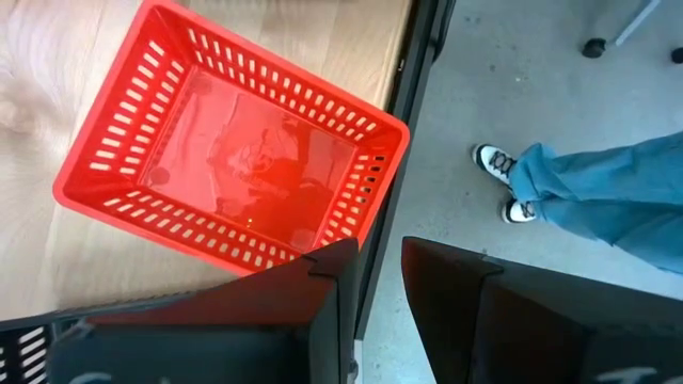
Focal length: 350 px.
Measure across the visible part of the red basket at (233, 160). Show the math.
Physical size ≈ 15.7 cm
Edges: (98, 94), (370, 227)
Size in pixels = √((370 - 98)² + (227 - 94)²) = 303 px
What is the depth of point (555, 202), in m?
1.01
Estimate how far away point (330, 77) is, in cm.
25.2
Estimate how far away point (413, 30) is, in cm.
26.0
